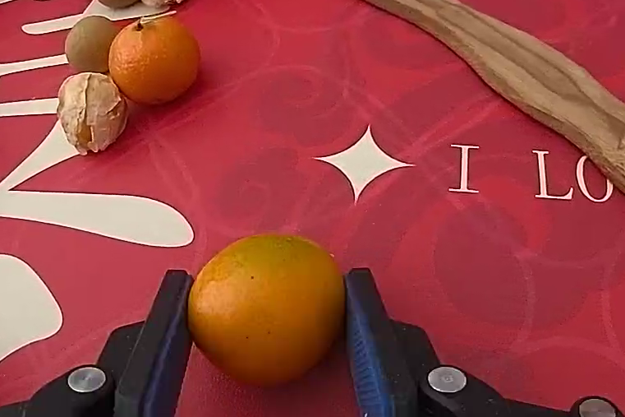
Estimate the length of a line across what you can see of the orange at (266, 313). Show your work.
Actual size ≈ 3.4 cm
Edges: (266, 234), (266, 384)
Size in pixels = 384 − 234 = 150 px
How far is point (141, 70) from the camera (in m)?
0.175
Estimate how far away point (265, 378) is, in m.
0.104
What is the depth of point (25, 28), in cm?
26.9
